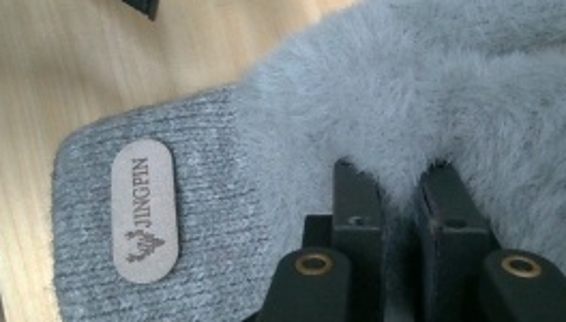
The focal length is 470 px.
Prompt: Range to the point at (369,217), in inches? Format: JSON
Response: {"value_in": 3.0}

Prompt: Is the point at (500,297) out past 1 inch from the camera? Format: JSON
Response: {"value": true}

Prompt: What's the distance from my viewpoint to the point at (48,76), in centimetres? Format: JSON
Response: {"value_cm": 25.7}

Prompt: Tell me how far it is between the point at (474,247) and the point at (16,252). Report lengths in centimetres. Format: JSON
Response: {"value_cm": 22.7}

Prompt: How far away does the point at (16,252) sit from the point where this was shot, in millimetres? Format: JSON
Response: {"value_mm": 235}

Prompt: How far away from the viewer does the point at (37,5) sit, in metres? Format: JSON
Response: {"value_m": 0.270}

